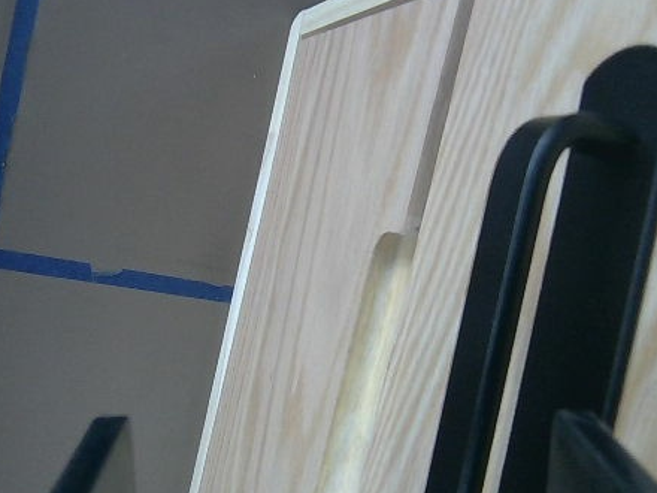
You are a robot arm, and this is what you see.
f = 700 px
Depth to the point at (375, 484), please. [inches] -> 9.4 in
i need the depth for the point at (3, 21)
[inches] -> 12.9 in
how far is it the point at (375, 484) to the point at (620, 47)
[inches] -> 6.1 in
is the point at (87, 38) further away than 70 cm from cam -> nope
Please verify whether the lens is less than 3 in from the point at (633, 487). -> nope
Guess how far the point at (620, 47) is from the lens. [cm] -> 18.3 cm
